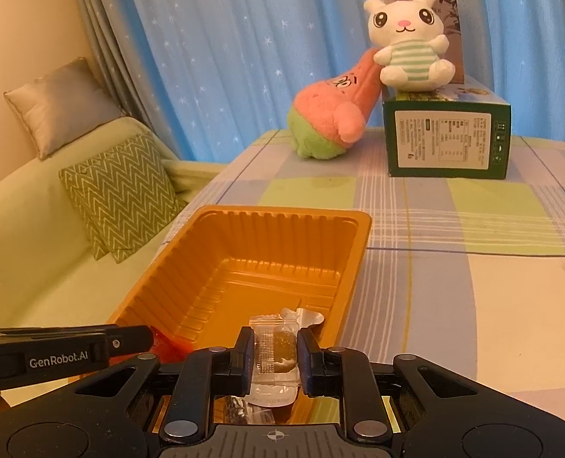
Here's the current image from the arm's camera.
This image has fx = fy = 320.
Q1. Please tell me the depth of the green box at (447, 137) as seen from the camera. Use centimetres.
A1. about 43.1 centimeters

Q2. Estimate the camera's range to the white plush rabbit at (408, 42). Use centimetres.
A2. about 40.2 centimeters

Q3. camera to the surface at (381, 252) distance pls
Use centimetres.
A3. about 37.0 centimeters

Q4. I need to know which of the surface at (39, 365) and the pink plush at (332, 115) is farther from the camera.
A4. the pink plush at (332, 115)

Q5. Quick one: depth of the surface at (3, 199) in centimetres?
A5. about 85.4 centimeters

